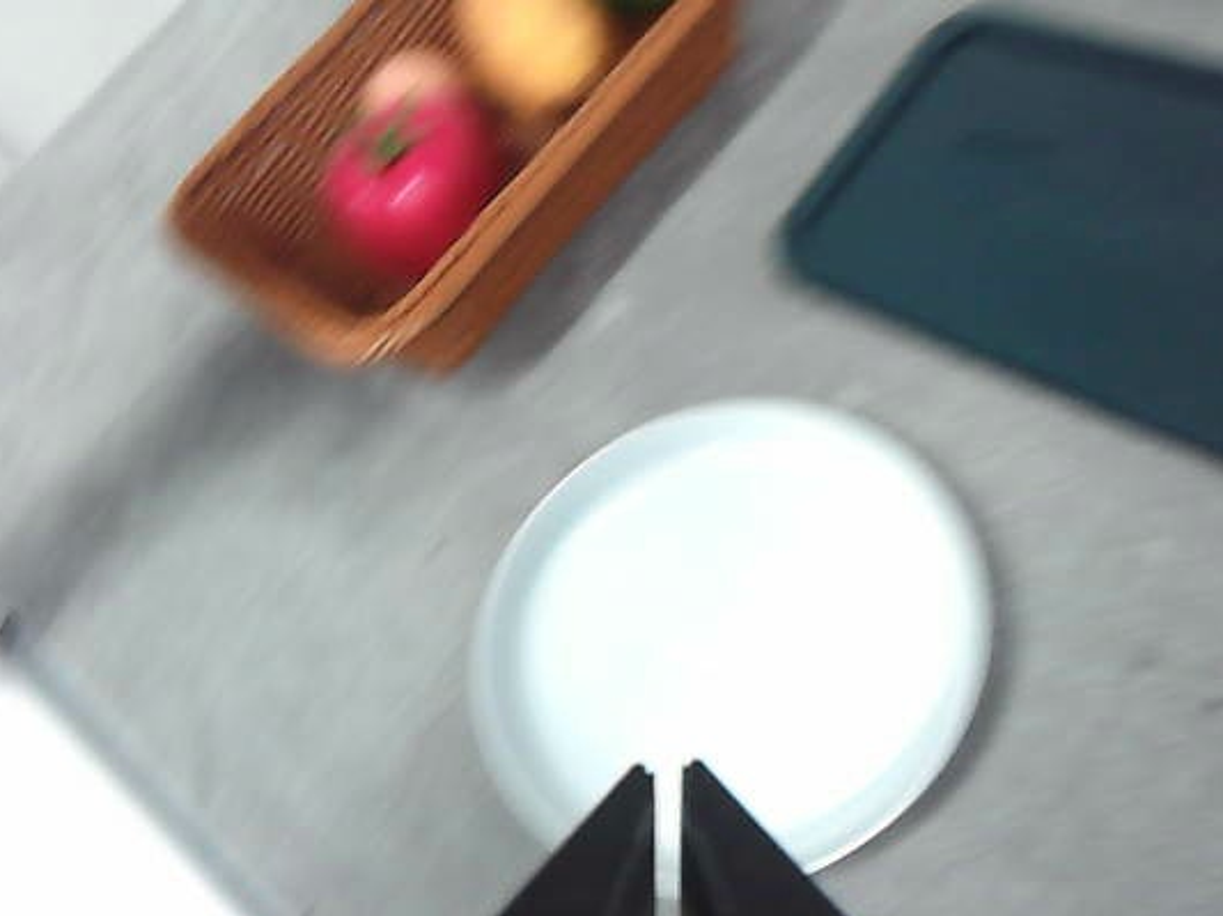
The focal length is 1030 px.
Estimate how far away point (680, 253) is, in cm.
47.7
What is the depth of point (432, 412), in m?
0.484
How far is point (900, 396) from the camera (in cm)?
40.7
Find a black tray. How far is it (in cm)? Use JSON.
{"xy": [1141, 228], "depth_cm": 40.0}
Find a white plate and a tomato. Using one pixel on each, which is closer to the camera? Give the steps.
White plate: at (749, 595), depth ~ 38.7 cm
Tomato: at (411, 173), depth ~ 46.7 cm
Depths: 38.7 < 46.7
Closer to the camera: white plate
